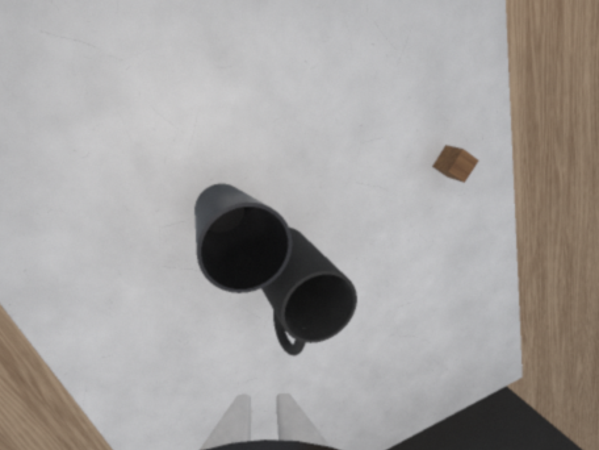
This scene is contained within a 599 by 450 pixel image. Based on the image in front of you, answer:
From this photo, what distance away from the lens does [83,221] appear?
334 millimetres

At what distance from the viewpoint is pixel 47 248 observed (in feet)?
1.082

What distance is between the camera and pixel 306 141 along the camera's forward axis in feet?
1.261

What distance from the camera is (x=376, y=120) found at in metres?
0.404

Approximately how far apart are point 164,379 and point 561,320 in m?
1.709

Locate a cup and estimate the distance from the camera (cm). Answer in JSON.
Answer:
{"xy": [239, 240], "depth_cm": 36.2}

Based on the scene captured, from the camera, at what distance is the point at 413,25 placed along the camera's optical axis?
1.265ft

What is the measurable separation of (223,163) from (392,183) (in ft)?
0.594

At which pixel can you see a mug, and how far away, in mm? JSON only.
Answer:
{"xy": [311, 299], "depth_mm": 385}

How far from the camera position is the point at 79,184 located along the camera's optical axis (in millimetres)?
323

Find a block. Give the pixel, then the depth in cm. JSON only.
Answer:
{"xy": [455, 163], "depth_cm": 42.2}

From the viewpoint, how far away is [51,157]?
309 millimetres

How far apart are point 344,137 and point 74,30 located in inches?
9.60

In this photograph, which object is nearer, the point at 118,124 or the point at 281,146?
the point at 118,124

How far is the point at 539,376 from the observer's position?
1734 mm

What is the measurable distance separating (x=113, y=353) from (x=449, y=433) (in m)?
0.549

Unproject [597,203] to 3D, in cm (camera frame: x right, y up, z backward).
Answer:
(102.0, 7.2, -148.6)

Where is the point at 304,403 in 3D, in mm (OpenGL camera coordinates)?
(5, -223, -497)
